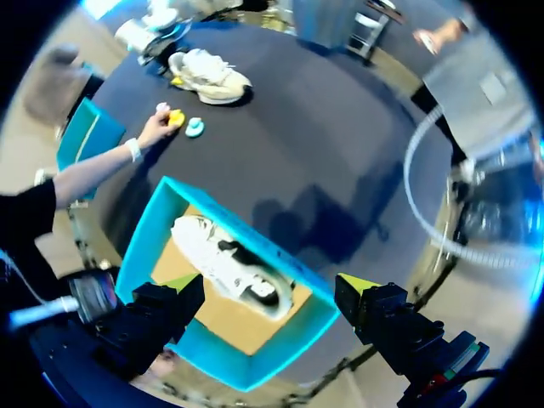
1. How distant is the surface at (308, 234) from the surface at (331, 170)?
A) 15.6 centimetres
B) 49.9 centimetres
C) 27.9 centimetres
A) 15.6 centimetres
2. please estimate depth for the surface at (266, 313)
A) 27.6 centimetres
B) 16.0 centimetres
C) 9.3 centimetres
A) 27.6 centimetres
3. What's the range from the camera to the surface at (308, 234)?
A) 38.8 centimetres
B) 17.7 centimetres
A) 38.8 centimetres
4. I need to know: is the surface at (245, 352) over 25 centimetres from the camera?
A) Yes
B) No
A) Yes
